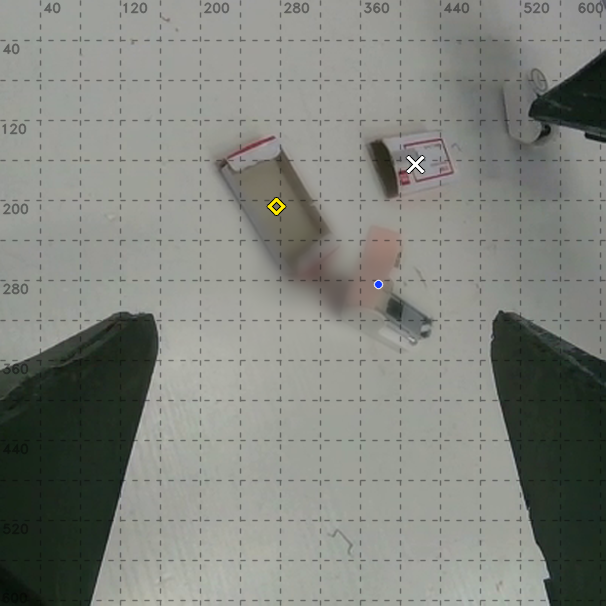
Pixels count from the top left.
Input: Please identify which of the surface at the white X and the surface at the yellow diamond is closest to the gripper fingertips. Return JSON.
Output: {"answer": "surface at the yellow diamond"}
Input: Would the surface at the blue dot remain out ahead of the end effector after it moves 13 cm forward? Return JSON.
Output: {"answer": false}
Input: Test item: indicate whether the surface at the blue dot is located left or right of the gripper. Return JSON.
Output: {"answer": "right"}
